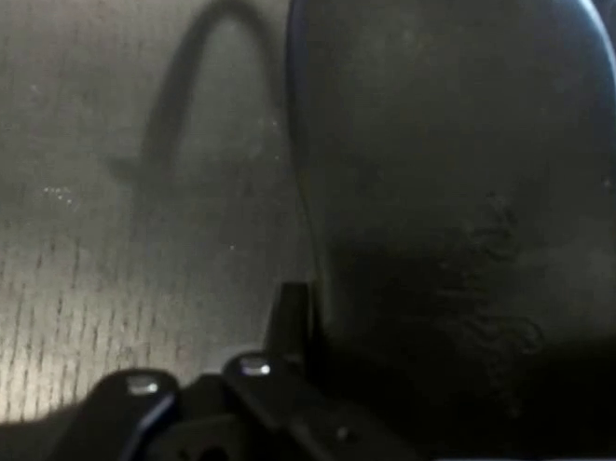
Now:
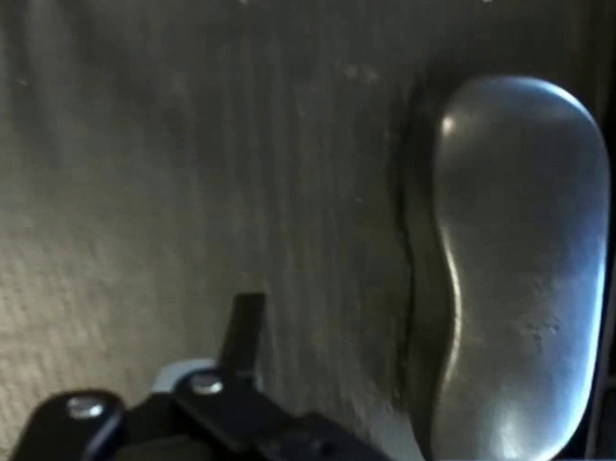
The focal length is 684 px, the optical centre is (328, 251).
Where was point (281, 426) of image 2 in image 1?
on the gripper
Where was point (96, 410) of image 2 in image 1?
on the gripper
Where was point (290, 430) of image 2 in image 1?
on the gripper
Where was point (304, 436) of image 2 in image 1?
on the gripper
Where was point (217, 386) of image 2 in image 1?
on the gripper
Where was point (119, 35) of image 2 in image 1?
out of view
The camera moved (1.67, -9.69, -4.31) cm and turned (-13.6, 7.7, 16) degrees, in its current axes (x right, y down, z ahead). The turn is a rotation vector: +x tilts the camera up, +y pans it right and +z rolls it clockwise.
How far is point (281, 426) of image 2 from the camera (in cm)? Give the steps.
Same point in image 1: it moves with the camera, so can't triangulate
Depth ≈ 9.7 cm
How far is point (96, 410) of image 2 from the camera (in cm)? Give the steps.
Same point in image 1: it moves with the camera, so can't triangulate
Depth ≈ 10.5 cm
